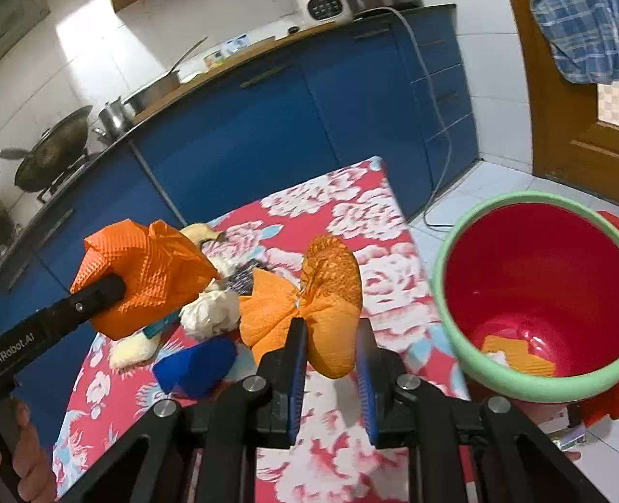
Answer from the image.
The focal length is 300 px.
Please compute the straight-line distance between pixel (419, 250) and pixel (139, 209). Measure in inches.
36.1
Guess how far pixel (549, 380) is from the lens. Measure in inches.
5.6
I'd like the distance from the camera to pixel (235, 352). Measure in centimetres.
27.5
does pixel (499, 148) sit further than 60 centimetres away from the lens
yes
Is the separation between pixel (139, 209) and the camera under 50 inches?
yes
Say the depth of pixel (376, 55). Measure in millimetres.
769
